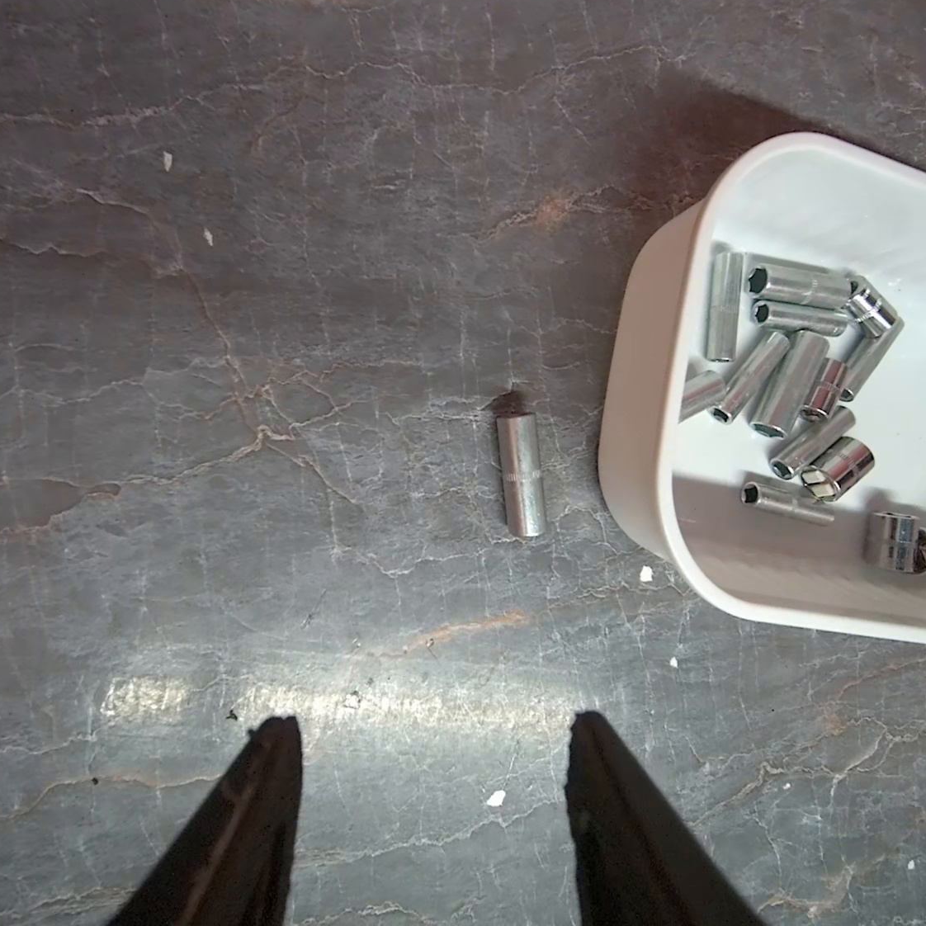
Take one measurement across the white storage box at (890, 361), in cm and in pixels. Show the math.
Actual span ≈ 16.4 cm
Edges: (846, 631), (922, 173)
Apparent span = sqrt((922 - 846)^2 + (631 - 173)^2) = 464 px
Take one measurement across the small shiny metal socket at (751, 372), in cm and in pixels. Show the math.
Actual span ≈ 5.0 cm
Edges: (716, 418), (783, 333)
Apparent span = sqrt((783 - 716)^2 + (418 - 333)^2) = 108 px
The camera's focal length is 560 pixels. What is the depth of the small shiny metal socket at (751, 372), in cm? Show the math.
Distance from the camera = focal length * actual span / apparent span = 560 * 5.0 / 108 = 25.9 cm
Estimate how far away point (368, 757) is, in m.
0.232
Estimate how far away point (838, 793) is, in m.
0.292
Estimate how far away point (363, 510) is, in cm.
22.9
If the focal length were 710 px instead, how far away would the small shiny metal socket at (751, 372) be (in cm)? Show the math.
Distance from the camera = focal length * actual span / apparent span = 710 * 5.0 / 108 = 32.9 cm
